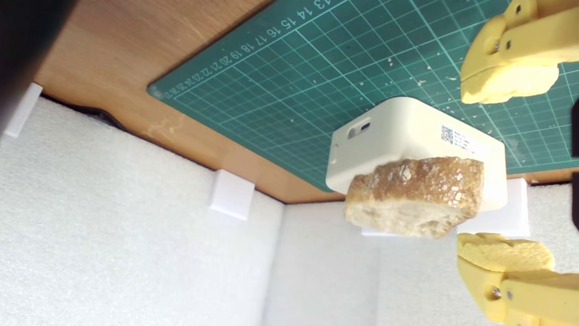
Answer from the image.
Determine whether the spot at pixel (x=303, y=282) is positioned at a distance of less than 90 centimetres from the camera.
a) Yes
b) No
a)

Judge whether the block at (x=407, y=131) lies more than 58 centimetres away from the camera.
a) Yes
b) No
b)

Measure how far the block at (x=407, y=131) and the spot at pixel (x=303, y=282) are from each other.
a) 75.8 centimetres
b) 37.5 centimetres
b)

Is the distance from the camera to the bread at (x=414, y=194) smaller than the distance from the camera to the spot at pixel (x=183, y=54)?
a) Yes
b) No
a)

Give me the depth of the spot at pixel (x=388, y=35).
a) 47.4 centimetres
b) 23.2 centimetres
b)

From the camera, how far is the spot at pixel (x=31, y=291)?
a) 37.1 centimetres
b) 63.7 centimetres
a)

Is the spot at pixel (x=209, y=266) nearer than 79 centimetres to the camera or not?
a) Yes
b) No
a)

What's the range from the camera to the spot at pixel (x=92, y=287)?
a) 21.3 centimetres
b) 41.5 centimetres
b)

